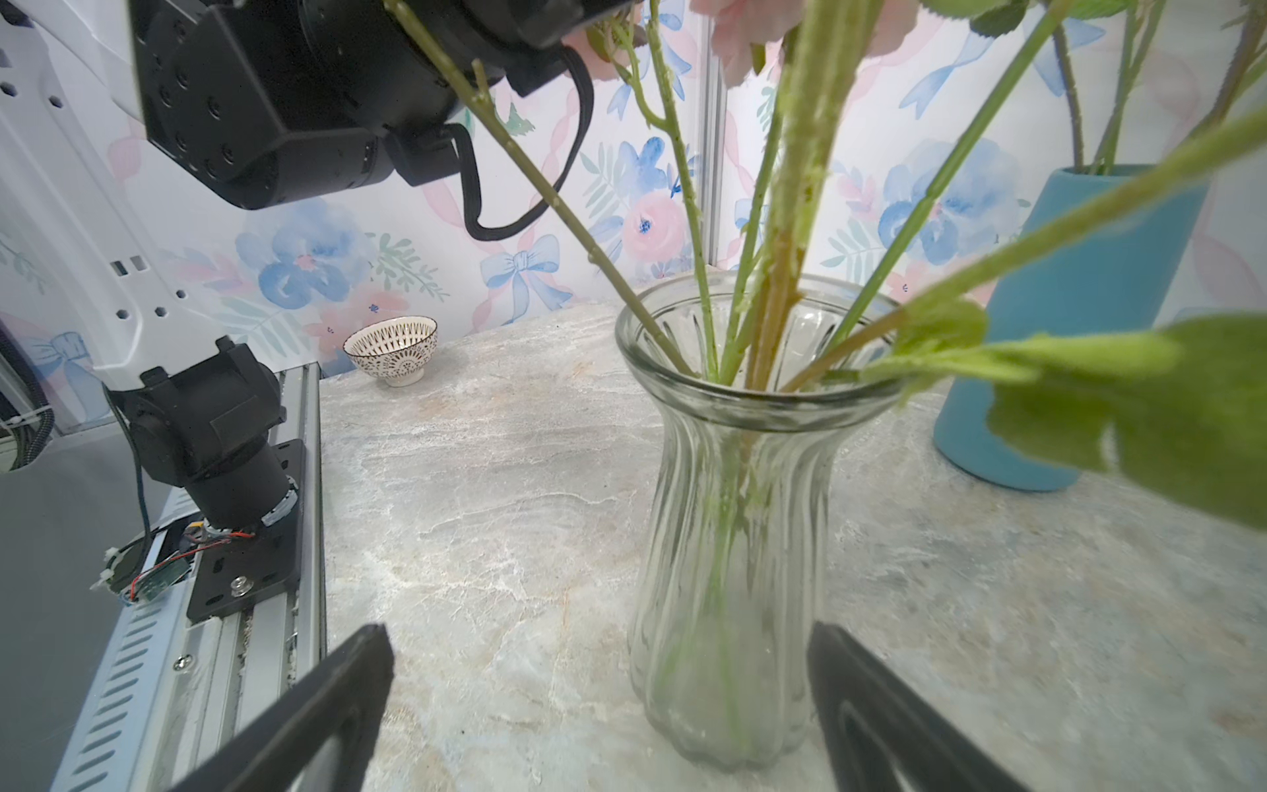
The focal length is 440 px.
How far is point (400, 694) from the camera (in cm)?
27.1
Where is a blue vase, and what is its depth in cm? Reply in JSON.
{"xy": [1097, 287], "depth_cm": 28.5}
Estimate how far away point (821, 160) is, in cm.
7.3
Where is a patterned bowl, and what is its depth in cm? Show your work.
Position in the image: (406, 350)
Opposite edges: (344, 351), (433, 351)
Size in pixels = 433 - 344 = 89 px
Physical size ≈ 11.5 cm
Distance from the camera = focal length × physical size / size in pixels = 440 × 11.5 / 89 = 56.9 cm
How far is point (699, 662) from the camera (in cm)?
20.1
